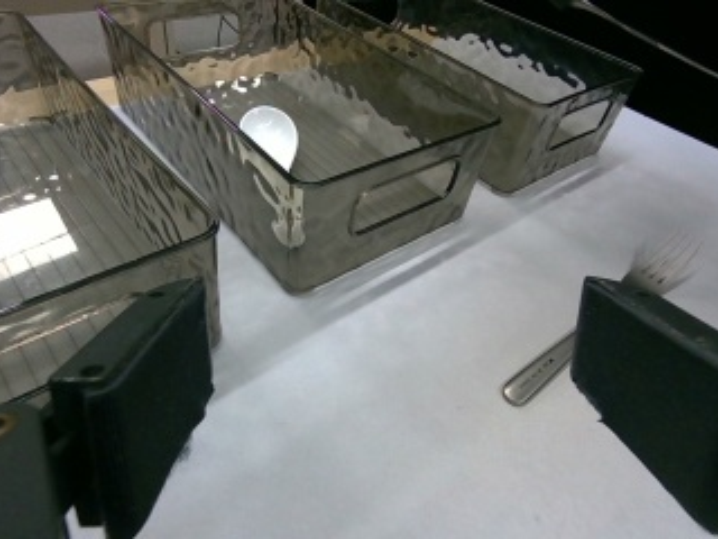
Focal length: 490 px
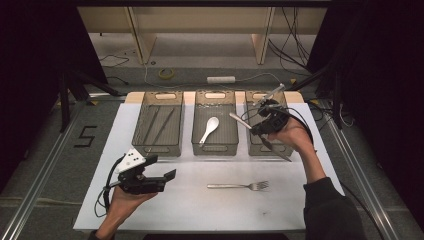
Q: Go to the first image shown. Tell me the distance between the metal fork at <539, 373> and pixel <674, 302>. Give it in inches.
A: 5 in
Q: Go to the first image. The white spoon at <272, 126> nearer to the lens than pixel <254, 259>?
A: no
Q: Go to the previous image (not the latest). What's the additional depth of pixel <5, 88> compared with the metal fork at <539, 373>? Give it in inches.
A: 3 in
